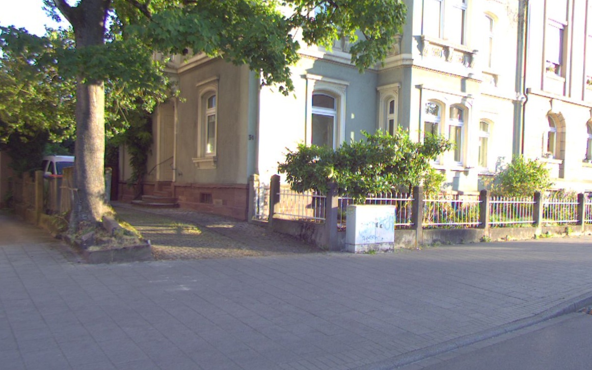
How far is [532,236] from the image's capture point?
564 inches

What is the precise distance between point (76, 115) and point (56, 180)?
398 cm

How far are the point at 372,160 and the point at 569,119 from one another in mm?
15445

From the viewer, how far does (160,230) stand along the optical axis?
37.4 ft

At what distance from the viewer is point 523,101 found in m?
20.5

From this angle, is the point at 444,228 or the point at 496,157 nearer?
the point at 444,228

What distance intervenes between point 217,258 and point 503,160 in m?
14.7

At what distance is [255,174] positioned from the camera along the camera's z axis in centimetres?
1322

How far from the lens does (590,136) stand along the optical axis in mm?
25488

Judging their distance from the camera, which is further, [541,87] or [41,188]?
[541,87]

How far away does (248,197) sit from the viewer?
13431 millimetres

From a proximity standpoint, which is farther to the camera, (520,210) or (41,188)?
(520,210)

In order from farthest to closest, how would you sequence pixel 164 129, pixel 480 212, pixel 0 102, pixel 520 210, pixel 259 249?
pixel 164 129, pixel 520 210, pixel 480 212, pixel 0 102, pixel 259 249

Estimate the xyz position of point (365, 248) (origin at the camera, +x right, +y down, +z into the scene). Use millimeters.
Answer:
(1438, 1278, 10490)

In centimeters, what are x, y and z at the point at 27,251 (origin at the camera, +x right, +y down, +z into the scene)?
(-440, 105, 844)

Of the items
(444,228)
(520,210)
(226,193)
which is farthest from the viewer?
(520,210)

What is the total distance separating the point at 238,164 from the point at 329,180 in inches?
163

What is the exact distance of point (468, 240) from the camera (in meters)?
12.7

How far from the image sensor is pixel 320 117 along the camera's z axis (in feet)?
53.5

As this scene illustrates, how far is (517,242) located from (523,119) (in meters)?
9.31

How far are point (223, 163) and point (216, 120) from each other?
1.33m

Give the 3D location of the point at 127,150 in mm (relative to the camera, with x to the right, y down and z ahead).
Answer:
(-6841, -1365, 20851)

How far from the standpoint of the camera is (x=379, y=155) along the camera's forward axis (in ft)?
36.1
